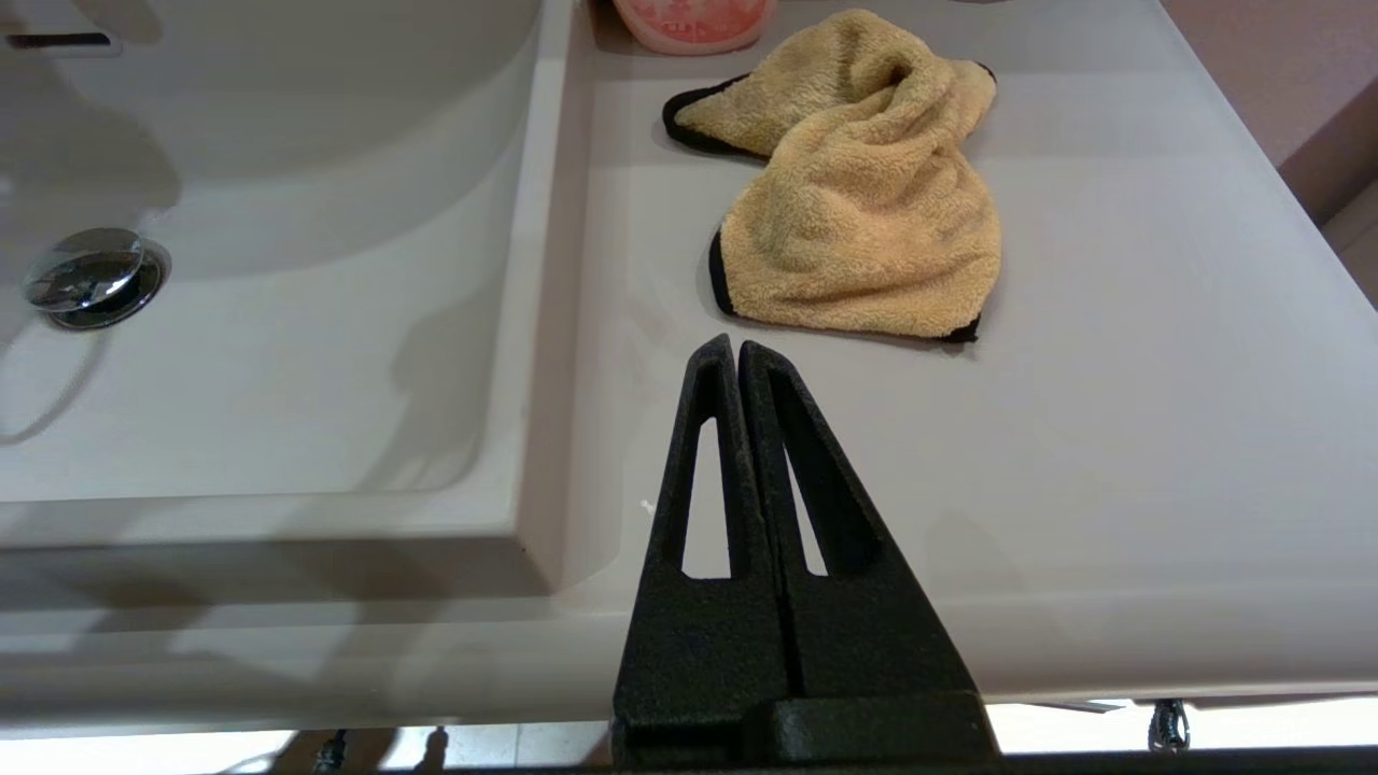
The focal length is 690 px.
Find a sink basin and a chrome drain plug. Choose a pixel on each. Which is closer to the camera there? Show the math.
Sink basin: pixel (269, 367), depth ~ 35.9 cm
Chrome drain plug: pixel (85, 270), depth ~ 41.2 cm
Comparison: 35.9 < 41.2
Closer to the camera: sink basin
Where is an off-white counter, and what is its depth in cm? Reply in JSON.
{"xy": [1076, 451], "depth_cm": 28.1}
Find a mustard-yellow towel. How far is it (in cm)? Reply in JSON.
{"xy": [862, 203], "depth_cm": 30.6}
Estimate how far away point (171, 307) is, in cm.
40.0
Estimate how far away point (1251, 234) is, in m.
0.336
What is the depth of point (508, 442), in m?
0.226
